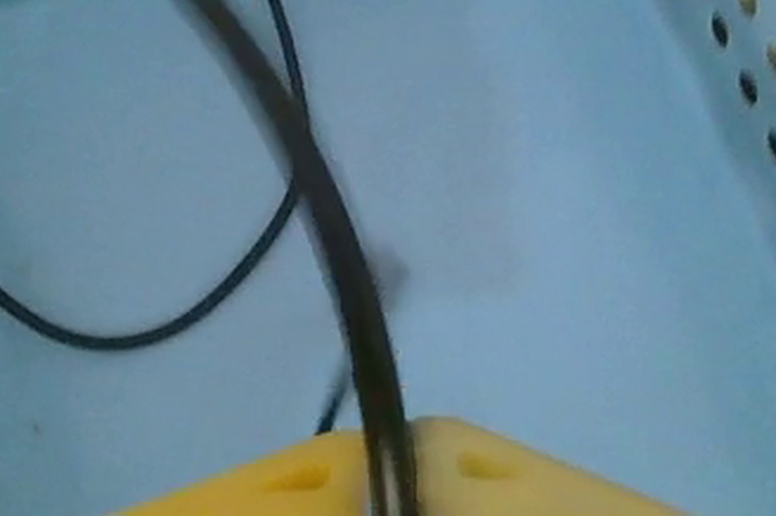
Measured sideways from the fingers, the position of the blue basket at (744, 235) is 8.3 cm to the right.
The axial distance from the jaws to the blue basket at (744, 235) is 11.7 cm.
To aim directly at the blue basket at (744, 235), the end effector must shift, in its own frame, down.
